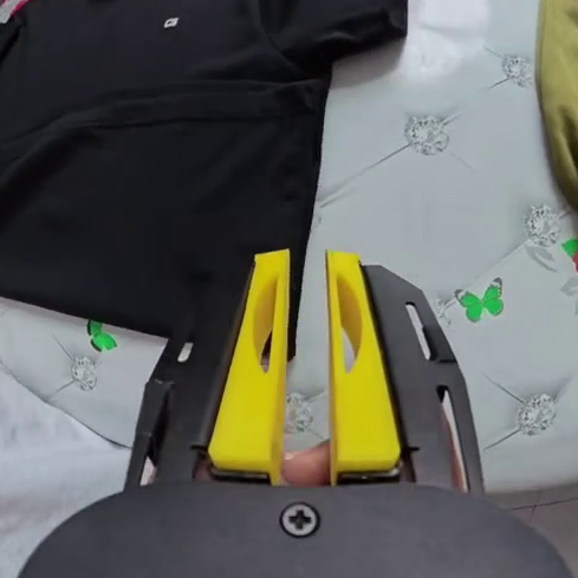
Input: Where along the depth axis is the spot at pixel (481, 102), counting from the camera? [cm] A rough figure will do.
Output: 21 centimetres.
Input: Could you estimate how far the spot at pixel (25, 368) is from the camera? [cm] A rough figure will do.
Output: 29 centimetres.
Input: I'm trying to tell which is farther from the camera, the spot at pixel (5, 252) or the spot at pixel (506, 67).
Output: The spot at pixel (5, 252).
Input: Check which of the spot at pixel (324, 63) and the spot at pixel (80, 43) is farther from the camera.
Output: The spot at pixel (80, 43).
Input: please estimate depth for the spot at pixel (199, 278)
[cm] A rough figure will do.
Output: 25 centimetres.
